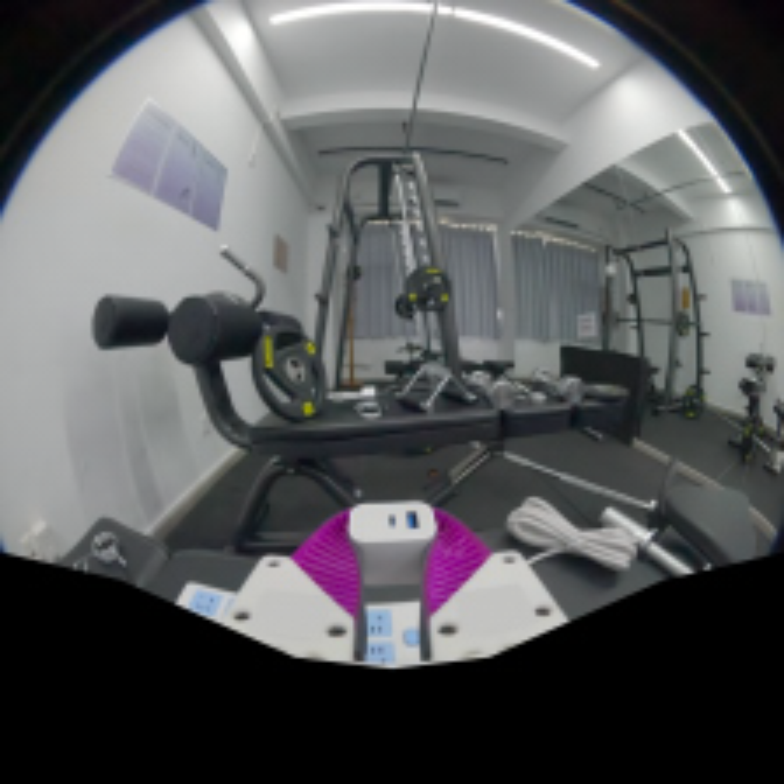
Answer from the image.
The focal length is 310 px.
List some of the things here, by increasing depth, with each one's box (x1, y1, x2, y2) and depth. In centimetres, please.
1. white cable: [508, 497, 637, 570], 33.3 cm
2. black weight bench: [234, 388, 500, 553], 70.5 cm
3. black weight plate: [252, 326, 326, 420], 76.5 cm
4. black weight plate: [406, 266, 452, 312], 195.1 cm
5. gray curtain: [354, 224, 500, 340], 425.1 cm
6. gray curtain: [511, 234, 602, 343], 434.4 cm

